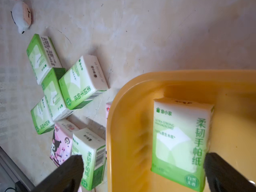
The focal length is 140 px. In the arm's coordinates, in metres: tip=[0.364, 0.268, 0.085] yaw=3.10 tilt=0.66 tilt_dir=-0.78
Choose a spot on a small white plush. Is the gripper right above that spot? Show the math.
Small white plush: at (21, 15)
Going straight down, the gripper lands at: (161, 144)
Error right in the image ≈ -0.314 m
Error up in the image ≈ 0.183 m
Image right, in the arm's axes = (cos(yaw), sin(yaw)) = (cos(3.10), sin(3.10)) = (-0.999, 0.042)
Image up, in the arm's axes = (-sin(yaw), cos(yaw)) = (-0.042, -0.999)
Move = error right × image right + error up × image up = -0.314 × (-0.999, 0.042) + 0.183 × (-0.042, -0.999) = (0.306, -0.196) m
Target = tip + move = (0.364, 0.268) + (0.306, -0.196) = (0.670, 0.072) m
Distance to move = √(0.306² + (-0.196)²) = 0.363 m
Lined up (within 0.02 m)? 0.363 ≥ 0.02, so no
